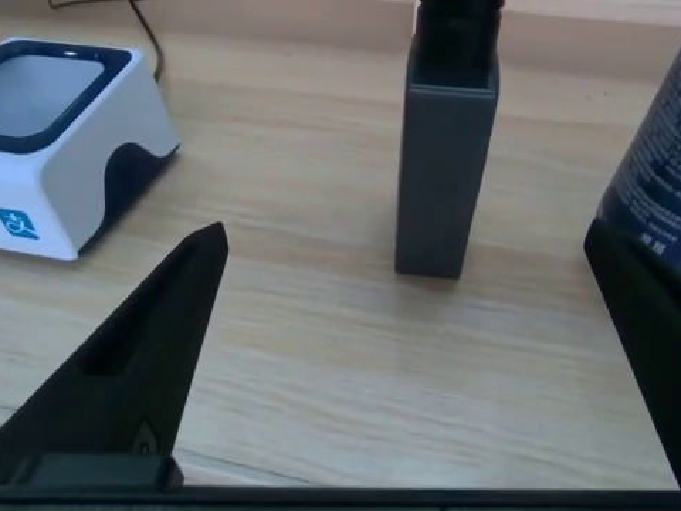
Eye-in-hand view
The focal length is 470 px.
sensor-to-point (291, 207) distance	27.9 cm
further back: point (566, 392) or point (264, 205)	point (264, 205)
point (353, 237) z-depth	25.9 cm
